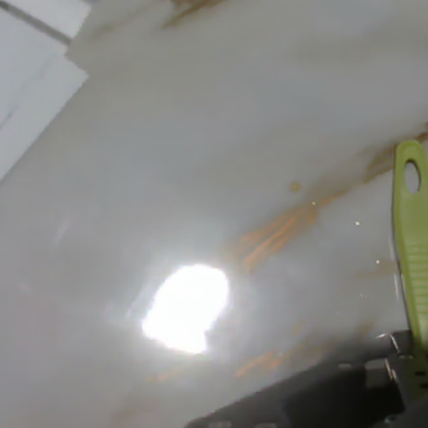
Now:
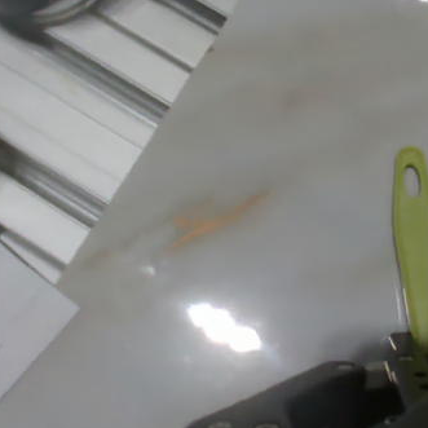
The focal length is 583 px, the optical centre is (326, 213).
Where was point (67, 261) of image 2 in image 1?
[74, 32]
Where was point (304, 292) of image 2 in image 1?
[305, 58]
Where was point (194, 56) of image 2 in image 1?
out of view
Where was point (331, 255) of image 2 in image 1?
[328, 24]
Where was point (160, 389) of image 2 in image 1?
[175, 145]
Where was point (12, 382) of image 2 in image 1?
[30, 139]
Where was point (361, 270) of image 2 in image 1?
[357, 38]
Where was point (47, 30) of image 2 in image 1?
out of view
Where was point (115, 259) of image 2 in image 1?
[121, 29]
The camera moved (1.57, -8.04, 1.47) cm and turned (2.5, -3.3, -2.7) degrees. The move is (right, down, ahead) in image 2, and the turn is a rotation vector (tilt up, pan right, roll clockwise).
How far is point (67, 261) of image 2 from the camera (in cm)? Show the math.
Match in image 1: (74, 32)
Lens distortion: small
Corrected for the turn = (74, 32) rotated by (-2.5, 3.3, 2.7) degrees = (124, 53)
Disparity in y = 53 − 261 = -208 px
Pixels from centre = 53 − 213 = -160 px
Depth = (focal length × move down − pixels from centre × move ahead) / disparity = (583 × (-8.04) − (-160) × 1.47) / (-208) = (-4687.32 − (-235.2)) / (-208) = -4452.12 / (-208) = 21.4 cm
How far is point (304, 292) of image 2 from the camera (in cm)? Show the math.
Match in image 1: (305, 58)
Lens distortion: small
Corrected for the turn = (305, 58) rotated by (-2.5, 3.3, 2.7) degrees = (345, 85)
Disparity in y = 85 − 292 = -207 px
Pixels from centre = 85 − 213 = -128 px
Depth = (focal length × move down − pixels from centre × move ahead) / disparity = (583 × (-8.04) − (-128) × 1.47) / (-207) = (-4687.32 − (-188.16)) / (-207) = -4499.16 / (-207) = 21.7 cm
